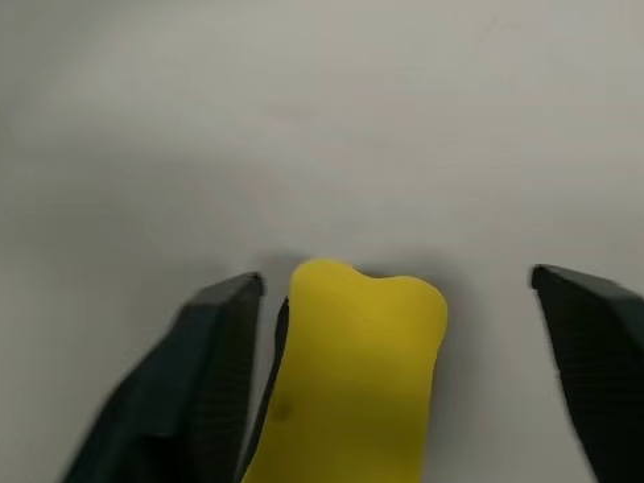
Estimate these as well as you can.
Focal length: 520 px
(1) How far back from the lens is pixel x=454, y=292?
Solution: 5.5 inches
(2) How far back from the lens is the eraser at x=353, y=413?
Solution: 4.3 inches
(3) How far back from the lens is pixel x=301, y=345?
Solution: 4.7 inches
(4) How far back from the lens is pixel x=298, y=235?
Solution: 5.7 inches
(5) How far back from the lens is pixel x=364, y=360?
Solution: 4.6 inches
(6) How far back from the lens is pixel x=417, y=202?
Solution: 6.0 inches
